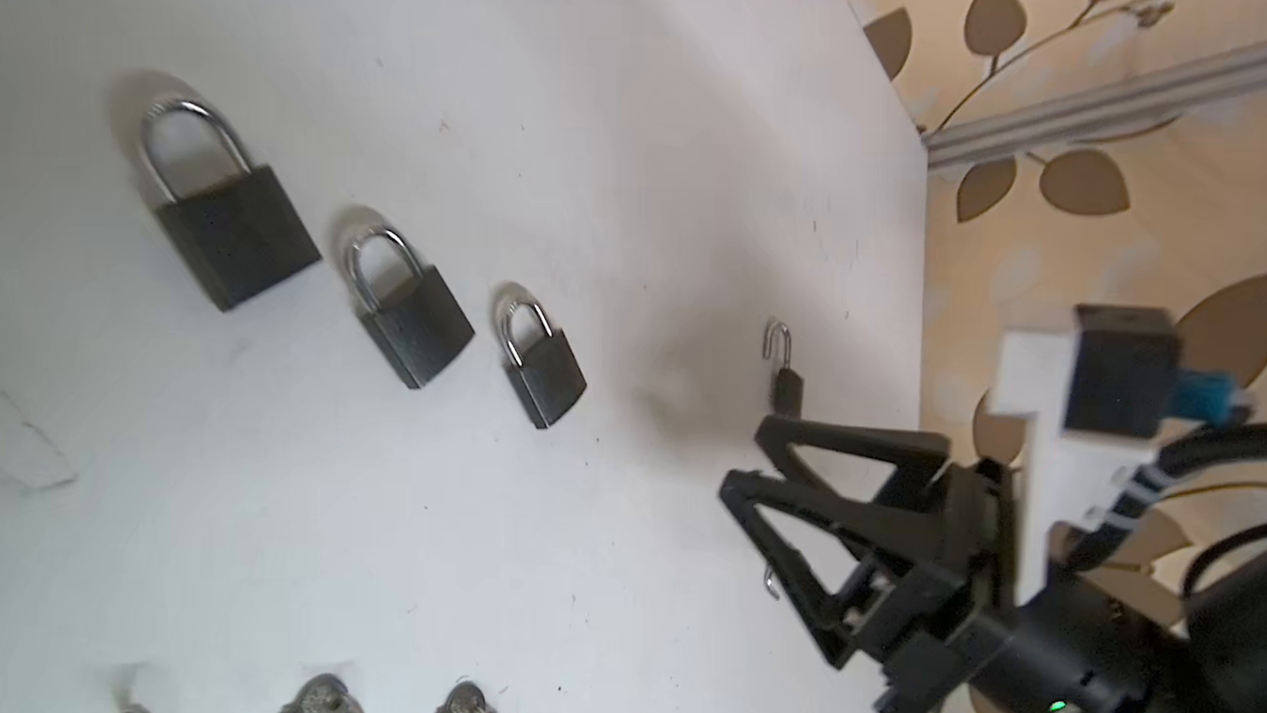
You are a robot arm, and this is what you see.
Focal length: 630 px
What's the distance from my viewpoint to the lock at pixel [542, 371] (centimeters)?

26.3 cm

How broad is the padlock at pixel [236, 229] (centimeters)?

3.0 cm

